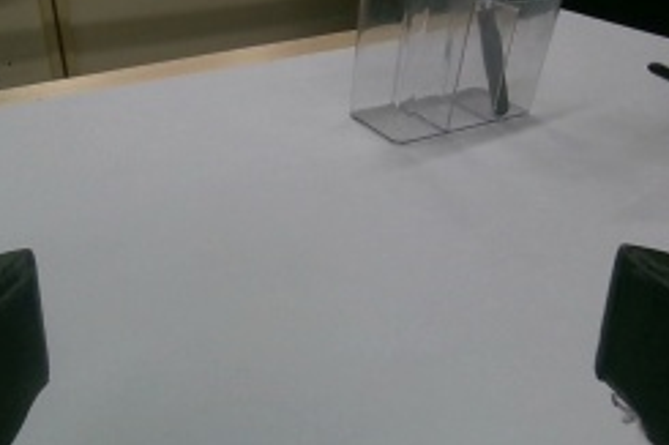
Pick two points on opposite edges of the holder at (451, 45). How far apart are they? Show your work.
Real size ~ 13.2 cm
Edges: (356, 49), (547, 49)
Apparent size = 547 - 356 = 191 px
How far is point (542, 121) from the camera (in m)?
0.424
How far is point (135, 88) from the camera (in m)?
0.460
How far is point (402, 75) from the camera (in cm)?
36.7
